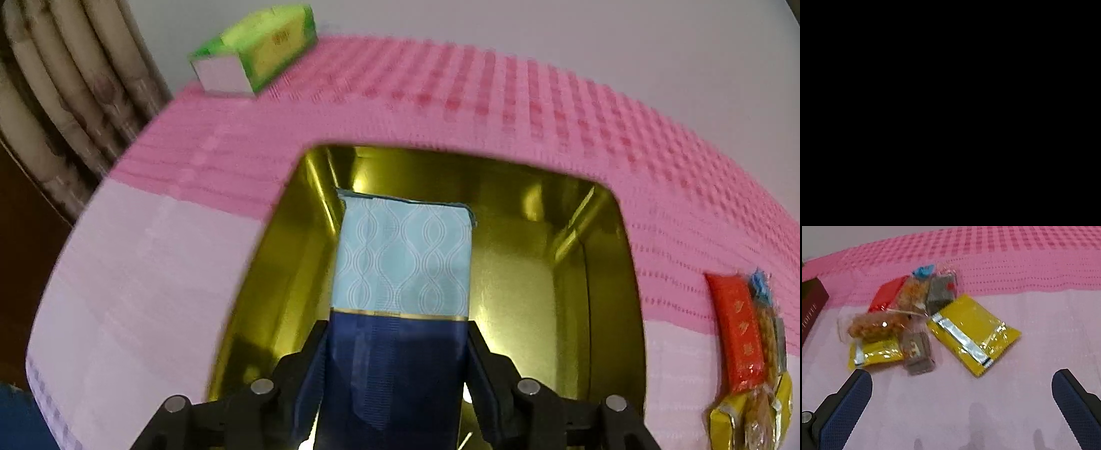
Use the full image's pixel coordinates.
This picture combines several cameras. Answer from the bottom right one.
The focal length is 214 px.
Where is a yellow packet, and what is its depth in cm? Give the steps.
Pixel: (973, 333)
Edge pixels: (951, 352), (990, 312)
Apparent span = √((990 - 951)² + (352 - 312)²) = 56 px
Actual span ≈ 6.6 cm
Distance from the camera = focal length · actual span / apparent span = 214 · 6.6 / 56 = 25.2 cm
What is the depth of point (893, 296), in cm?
31.3
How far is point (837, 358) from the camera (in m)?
0.266
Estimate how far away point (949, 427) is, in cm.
18.1
